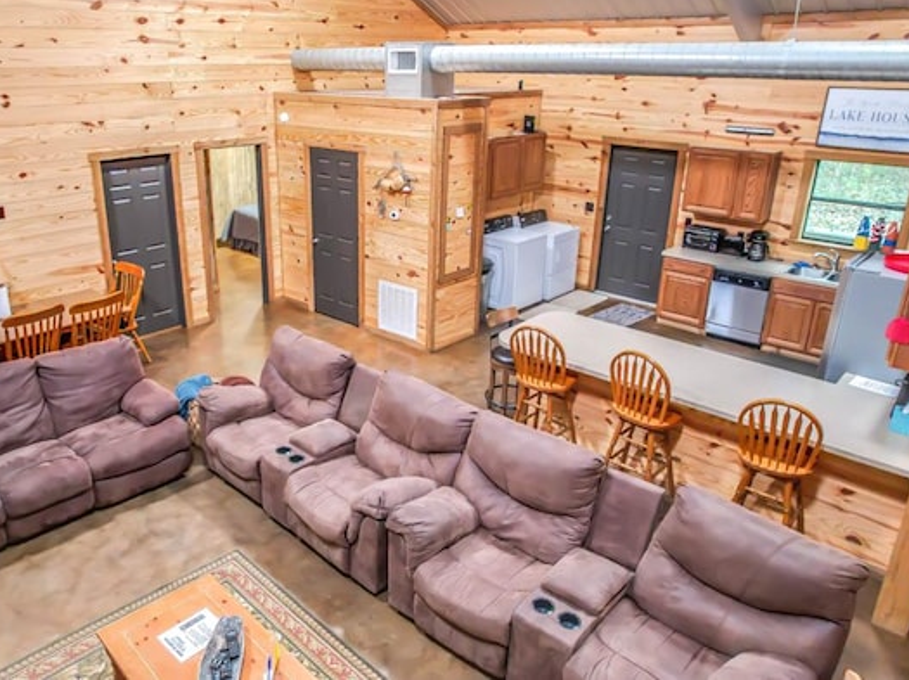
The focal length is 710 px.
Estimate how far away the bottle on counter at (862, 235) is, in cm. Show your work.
Edges: (865, 215), (860, 251)
Real size ≈ 35.3 cm
Apparent size = sqrt((865 - 860)^2 + (251 - 215)^2) = 36 px
Distance from the camera = focal length * real size / apparent size = 710 * 35.3 / 36 = 696.2 cm
